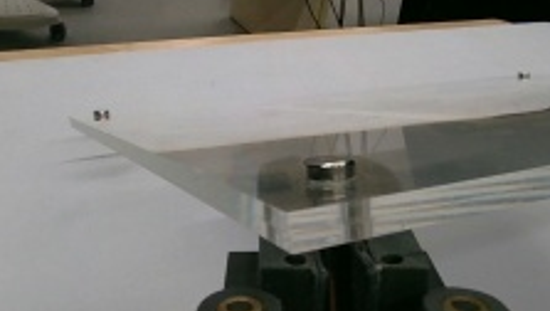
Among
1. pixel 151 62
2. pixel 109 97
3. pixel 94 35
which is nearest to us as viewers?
pixel 109 97

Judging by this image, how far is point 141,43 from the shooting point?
433 mm

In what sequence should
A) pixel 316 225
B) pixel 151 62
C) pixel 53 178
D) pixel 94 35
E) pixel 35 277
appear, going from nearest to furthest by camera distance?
pixel 316 225 < pixel 35 277 < pixel 53 178 < pixel 151 62 < pixel 94 35

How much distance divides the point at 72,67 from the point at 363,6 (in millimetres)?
1542

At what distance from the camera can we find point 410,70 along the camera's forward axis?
0.46 metres

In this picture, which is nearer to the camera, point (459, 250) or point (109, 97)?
point (459, 250)

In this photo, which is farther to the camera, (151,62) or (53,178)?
(151,62)

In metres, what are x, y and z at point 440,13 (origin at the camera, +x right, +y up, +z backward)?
(0.416, 0.356, -1.384)

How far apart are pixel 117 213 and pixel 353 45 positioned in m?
0.30

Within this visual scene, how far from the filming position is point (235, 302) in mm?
72

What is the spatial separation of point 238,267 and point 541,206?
0.28 meters

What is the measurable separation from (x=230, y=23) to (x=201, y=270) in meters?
1.89

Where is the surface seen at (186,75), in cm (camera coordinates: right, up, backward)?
(-6.4, 5.7, -39.0)

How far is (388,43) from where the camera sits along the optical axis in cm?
50.4

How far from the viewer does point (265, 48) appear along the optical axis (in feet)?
1.49

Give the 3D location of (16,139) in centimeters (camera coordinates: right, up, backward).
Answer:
(-14.4, 0.9, -29.5)

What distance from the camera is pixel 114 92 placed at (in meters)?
0.35

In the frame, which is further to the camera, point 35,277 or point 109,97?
point 109,97

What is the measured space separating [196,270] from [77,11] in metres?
1.89

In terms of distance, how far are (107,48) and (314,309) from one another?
382mm

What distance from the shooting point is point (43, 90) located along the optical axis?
34.5 cm

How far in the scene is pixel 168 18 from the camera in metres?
2.00

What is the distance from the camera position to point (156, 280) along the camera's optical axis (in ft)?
0.74
